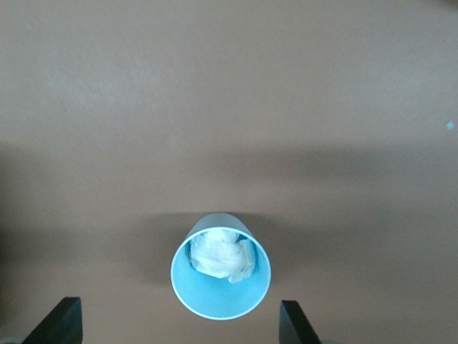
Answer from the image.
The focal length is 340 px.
Q1. Should the end effector go left or right so it's aligned with the light-blue cup?
A1. right

Q2. Along the approach axis, how far is the light-blue cup ahead of the jaws in cm? Leave out the unit.
A2. 12.2

